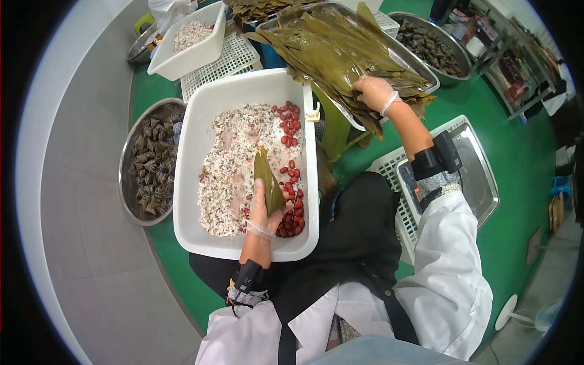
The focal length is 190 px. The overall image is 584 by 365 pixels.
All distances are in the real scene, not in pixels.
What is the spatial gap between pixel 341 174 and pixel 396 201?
44.1 centimetres

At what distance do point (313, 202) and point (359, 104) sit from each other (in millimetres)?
276

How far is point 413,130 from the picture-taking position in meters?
0.294

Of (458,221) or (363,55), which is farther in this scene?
(363,55)

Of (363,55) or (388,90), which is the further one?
(363,55)

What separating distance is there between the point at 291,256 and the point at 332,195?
0.510 metres

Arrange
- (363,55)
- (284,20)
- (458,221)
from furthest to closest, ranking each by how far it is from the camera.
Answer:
1. (284,20)
2. (363,55)
3. (458,221)

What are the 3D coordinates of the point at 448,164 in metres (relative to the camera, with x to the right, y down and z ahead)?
(0.246, -0.028, 0.247)

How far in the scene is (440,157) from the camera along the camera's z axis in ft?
0.853

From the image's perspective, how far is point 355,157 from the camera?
930 millimetres

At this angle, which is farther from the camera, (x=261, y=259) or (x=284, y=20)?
(x=284, y=20)

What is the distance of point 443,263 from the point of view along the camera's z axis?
0.176m

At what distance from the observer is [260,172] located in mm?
386

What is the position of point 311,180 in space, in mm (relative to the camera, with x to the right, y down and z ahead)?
(19, -1, 421)

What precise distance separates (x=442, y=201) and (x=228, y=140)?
0.668m

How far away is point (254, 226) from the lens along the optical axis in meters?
0.362

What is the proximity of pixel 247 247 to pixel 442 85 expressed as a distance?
5.529 feet

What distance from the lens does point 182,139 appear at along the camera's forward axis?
47.6cm

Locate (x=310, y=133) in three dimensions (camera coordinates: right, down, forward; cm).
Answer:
(1.6, -11.3, 43.9)

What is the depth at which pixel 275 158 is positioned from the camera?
0.604 m

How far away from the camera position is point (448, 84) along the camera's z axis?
101.5cm

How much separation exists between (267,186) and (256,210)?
0.181 ft

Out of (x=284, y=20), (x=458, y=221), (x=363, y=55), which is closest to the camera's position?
(x=458, y=221)
